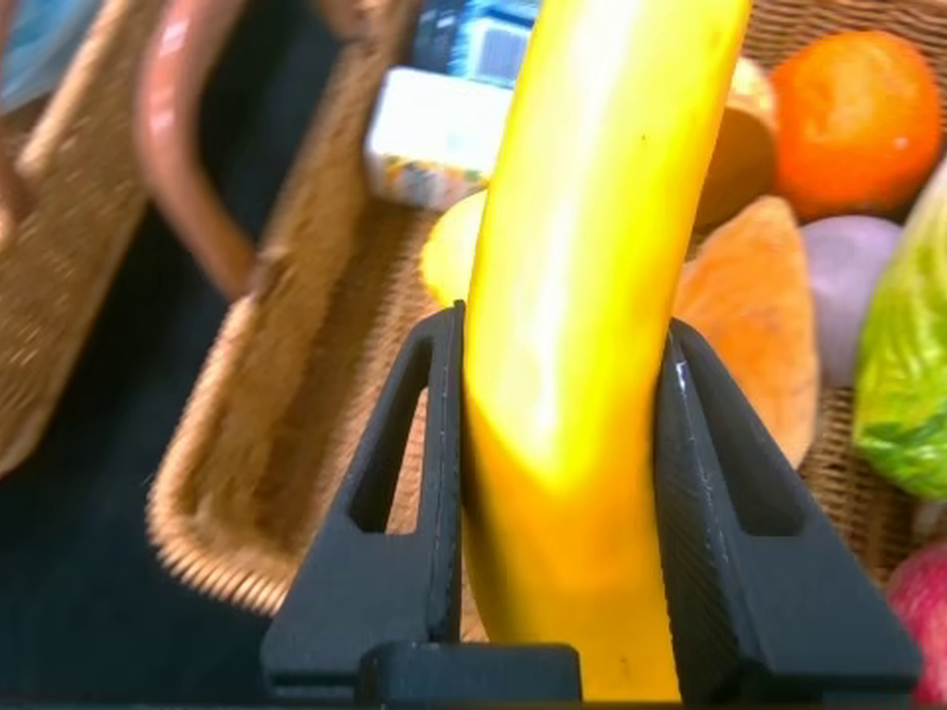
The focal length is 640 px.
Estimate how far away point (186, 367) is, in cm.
26.6
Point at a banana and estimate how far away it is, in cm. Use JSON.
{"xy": [596, 257], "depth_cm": 9.9}
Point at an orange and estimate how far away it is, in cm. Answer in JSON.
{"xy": [857, 119], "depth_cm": 23.4}
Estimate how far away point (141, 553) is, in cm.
24.6
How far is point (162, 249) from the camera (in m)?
0.276
